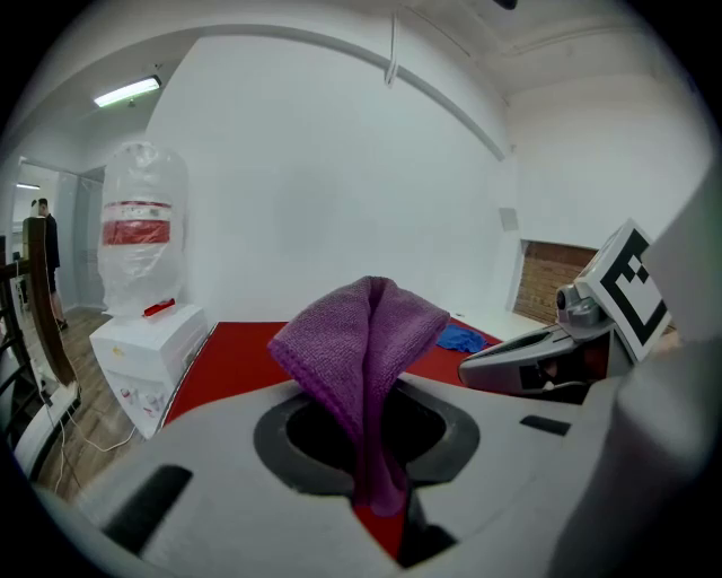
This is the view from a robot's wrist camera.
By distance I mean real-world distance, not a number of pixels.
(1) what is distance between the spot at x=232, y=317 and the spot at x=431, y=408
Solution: Approximately 74.0 centimeters
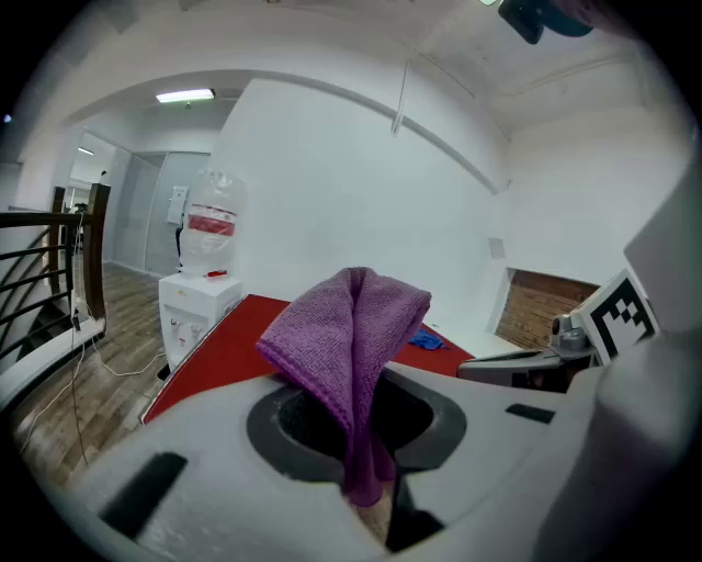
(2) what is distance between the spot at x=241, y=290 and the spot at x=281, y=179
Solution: Approximately 65.4 centimeters
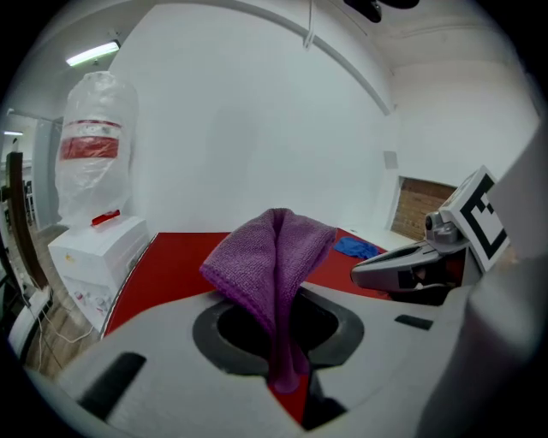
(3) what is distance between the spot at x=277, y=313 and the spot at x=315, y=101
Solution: Approximately 97.0 centimeters
